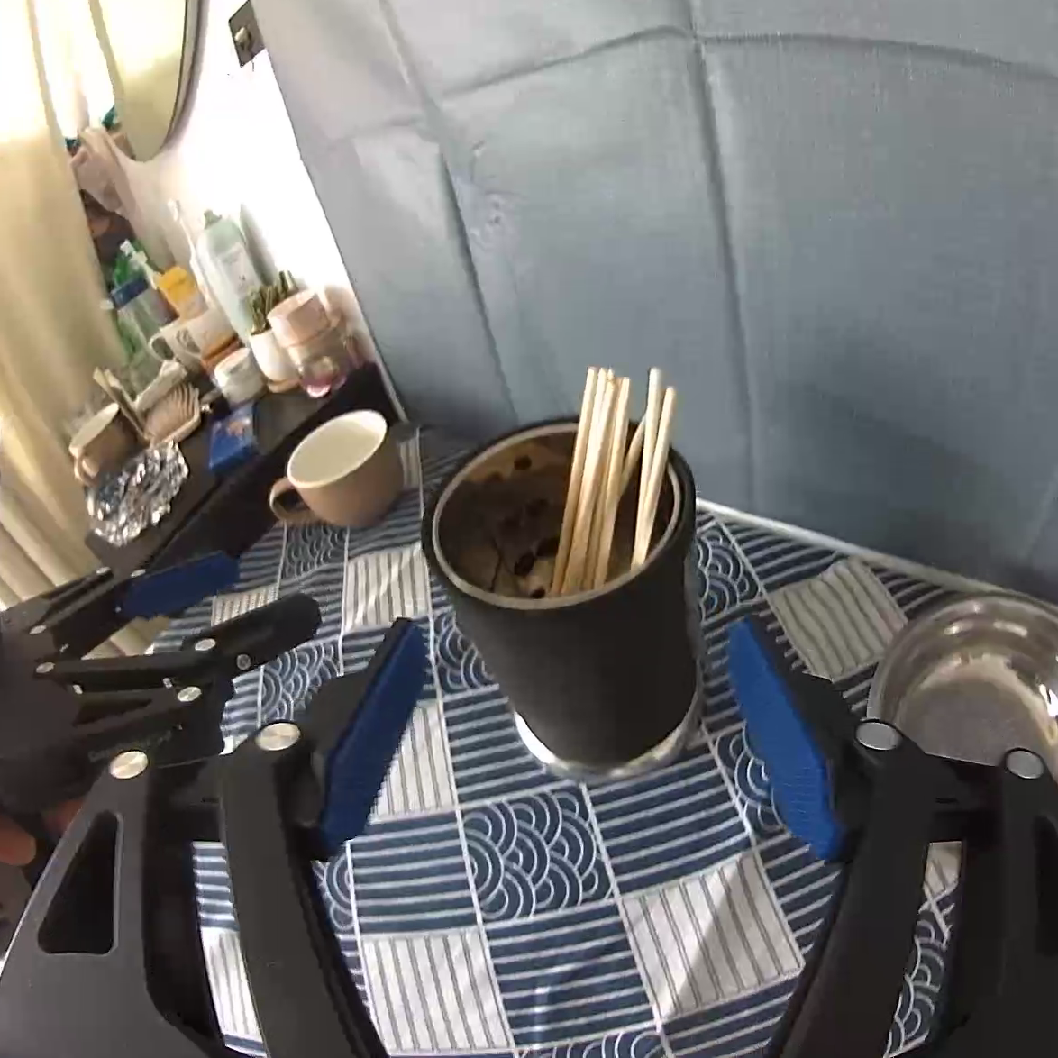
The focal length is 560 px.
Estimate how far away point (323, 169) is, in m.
0.390
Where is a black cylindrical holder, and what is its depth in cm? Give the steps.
Pixel: (598, 677)
Edge pixels: (451, 602), (687, 597)
Size in pixels = sqrt((687 - 451)**2 + (602 - 597)**2) = 236 px
Physical size ~ 8.8 cm
Distance = focal length * physical size / size in pixels = 560 * 8.8 / 236 = 20.9 cm
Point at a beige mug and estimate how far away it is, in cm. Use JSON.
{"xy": [353, 490], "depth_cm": 43.3}
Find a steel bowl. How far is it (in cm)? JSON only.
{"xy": [984, 677], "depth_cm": 24.7}
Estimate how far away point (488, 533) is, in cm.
25.1
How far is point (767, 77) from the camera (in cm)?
18.5
